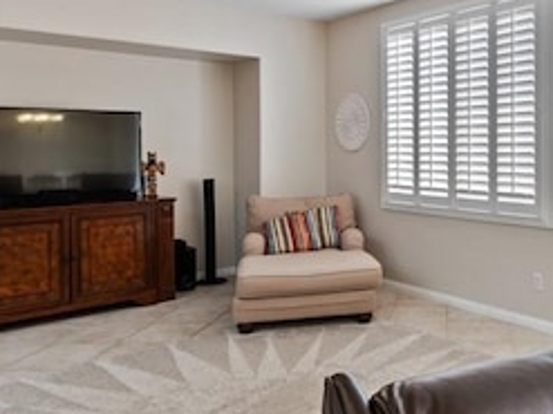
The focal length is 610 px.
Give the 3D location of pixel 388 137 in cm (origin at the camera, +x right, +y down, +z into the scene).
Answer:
(100, -61, 525)

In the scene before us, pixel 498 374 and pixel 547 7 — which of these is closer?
pixel 498 374

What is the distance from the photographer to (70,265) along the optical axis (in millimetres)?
5107

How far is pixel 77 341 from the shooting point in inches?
181

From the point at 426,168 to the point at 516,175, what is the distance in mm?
948

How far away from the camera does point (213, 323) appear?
475cm

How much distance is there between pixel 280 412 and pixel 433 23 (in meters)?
3.12

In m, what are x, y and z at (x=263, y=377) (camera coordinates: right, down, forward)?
(-0.02, 0.93, 3.61)

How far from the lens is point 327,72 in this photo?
603 centimetres

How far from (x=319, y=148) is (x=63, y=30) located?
2.38 m

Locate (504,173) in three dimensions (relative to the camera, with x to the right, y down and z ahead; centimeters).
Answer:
(163, -23, 409)

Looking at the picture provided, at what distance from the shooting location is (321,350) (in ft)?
13.1

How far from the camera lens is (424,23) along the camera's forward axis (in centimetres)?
473

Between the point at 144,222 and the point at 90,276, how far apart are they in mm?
537

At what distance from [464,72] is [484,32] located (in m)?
0.35

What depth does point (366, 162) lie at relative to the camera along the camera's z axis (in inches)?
219

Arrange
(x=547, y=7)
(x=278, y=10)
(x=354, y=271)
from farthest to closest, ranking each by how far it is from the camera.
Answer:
(x=278, y=10) > (x=354, y=271) > (x=547, y=7)

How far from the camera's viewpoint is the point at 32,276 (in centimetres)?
500

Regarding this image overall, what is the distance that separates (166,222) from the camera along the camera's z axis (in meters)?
5.42

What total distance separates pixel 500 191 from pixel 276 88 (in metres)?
2.48

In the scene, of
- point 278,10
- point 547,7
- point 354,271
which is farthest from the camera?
point 278,10

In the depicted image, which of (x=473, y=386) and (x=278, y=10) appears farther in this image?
(x=278, y=10)

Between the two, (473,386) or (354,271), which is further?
(354,271)
